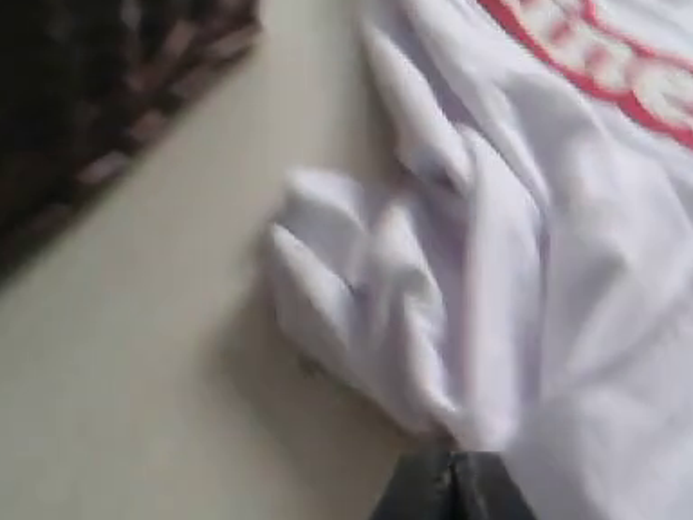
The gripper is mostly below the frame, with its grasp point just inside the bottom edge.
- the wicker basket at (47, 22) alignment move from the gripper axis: Left 13.5 cm and up 4.8 cm.
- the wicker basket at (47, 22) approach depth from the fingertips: 21.1 cm.
